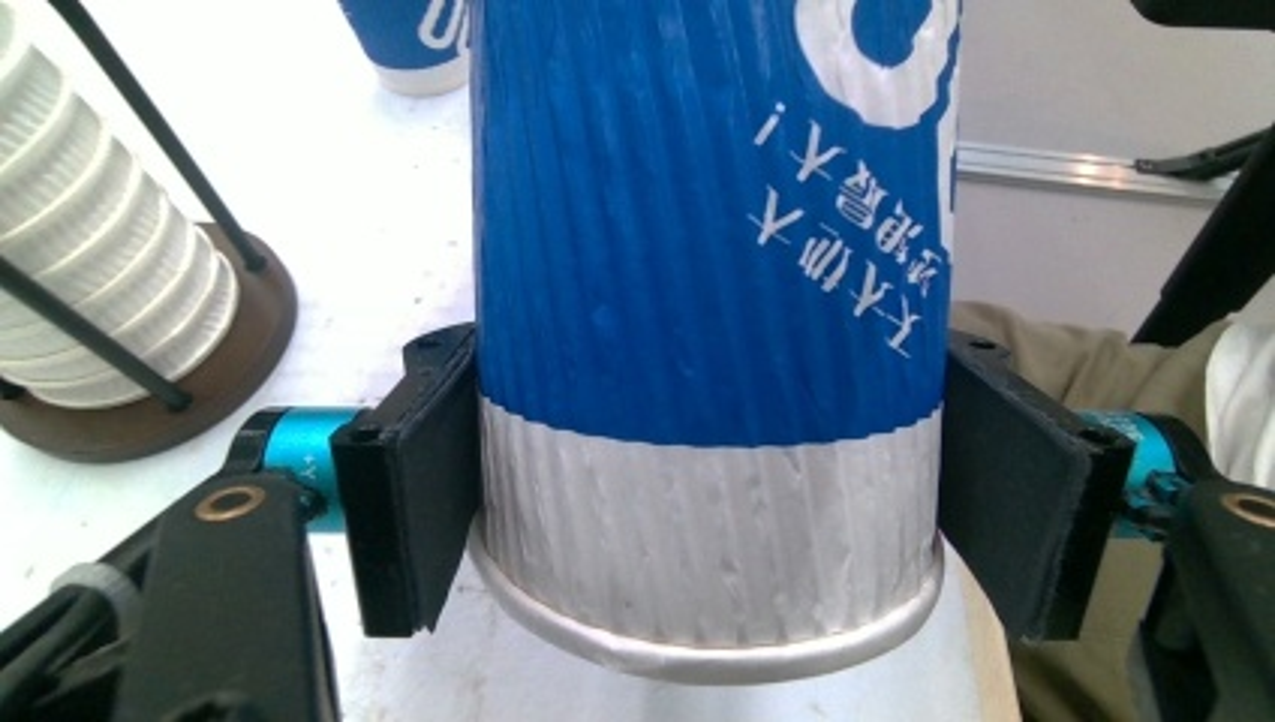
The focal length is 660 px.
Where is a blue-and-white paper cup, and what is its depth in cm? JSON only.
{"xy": [714, 136], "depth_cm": 6.3}
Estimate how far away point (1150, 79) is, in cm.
126.7
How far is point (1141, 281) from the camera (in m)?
1.03
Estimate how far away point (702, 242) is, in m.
0.07
